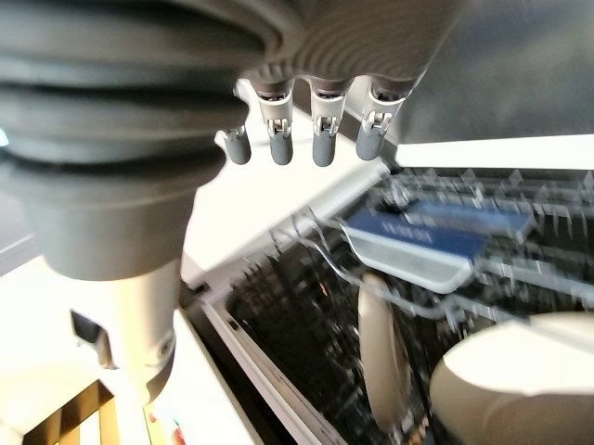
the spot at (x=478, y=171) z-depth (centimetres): 52.3
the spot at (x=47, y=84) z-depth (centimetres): 4.5
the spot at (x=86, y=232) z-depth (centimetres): 6.0
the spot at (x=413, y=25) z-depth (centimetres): 6.8
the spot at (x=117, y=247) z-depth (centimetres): 6.4
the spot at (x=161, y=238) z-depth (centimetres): 6.8
